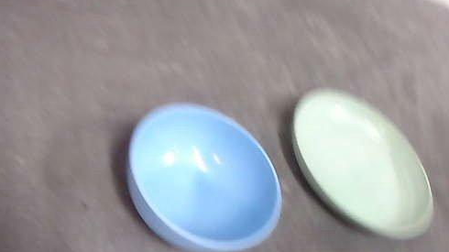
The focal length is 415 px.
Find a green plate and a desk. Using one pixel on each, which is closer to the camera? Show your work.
Green plate: pixel (361, 161), depth: about 52.1 cm
Desk: pixel (0, 146), depth: about 33.2 cm
Depths: 33.2 < 52.1
Closer to the camera: desk
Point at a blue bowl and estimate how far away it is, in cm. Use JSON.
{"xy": [204, 177], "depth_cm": 39.0}
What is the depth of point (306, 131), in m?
0.50
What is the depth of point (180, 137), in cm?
37.8
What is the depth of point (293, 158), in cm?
47.8
